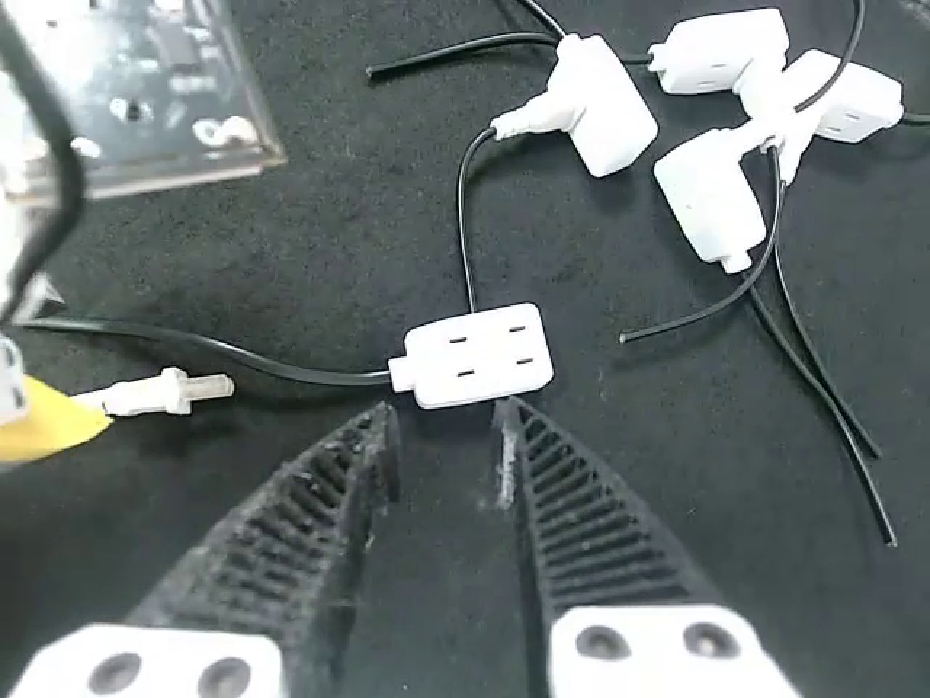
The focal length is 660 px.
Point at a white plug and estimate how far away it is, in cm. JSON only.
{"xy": [488, 355], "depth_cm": 23.5}
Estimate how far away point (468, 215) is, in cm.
27.3
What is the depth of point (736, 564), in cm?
25.8
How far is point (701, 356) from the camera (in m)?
0.277
